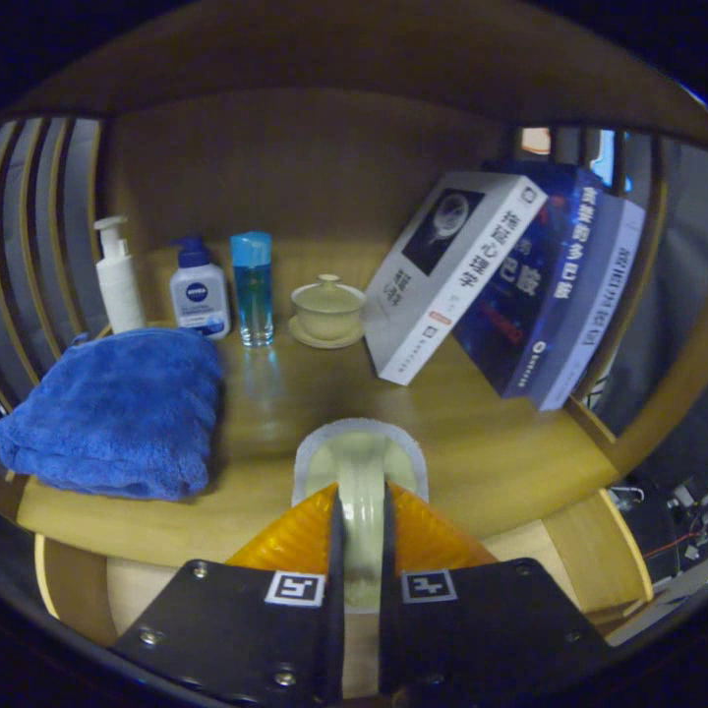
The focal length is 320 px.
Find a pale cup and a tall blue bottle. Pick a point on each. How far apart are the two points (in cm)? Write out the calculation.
Pale cup: pixel (327, 307), depth: about 31.3 cm
Tall blue bottle: pixel (254, 288), depth: about 30.3 cm
Gap across the image: about 7.8 cm
Depth gap = 31.3 - 30.3 = 1.0 cm
Distance = sqrt(gap across the image^2 + depth gap^2) = sqrt(7.8^2 + 1.0^2) = 7.9 cm
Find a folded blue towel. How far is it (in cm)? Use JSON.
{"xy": [117, 409], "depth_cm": 16.6}
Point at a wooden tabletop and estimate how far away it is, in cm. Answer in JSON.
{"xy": [498, 443], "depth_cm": 25.6}
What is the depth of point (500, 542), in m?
0.278
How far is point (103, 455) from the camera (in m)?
0.139
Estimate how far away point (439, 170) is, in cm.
33.0
